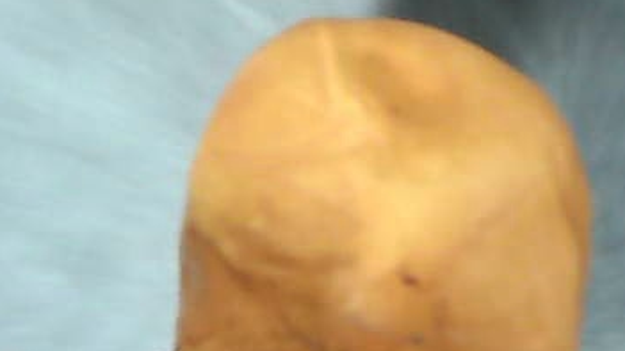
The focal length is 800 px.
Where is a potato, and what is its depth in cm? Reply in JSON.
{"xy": [383, 303], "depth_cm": 7.9}
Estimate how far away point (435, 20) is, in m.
0.147
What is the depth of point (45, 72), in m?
0.165
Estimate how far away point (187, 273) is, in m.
0.089
